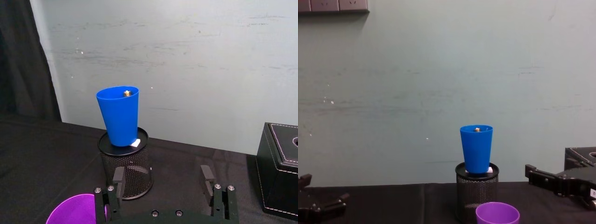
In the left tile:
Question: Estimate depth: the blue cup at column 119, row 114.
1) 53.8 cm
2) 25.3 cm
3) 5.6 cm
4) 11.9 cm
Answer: 2)

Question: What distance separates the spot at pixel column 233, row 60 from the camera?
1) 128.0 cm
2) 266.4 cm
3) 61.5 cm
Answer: 3)

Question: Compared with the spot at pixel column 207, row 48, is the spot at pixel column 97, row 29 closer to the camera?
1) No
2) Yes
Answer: 1)

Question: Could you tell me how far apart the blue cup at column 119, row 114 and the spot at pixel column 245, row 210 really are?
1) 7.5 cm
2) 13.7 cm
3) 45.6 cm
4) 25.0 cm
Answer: 4)

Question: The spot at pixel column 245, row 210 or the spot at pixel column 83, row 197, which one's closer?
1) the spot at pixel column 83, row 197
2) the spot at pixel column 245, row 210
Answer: 1)

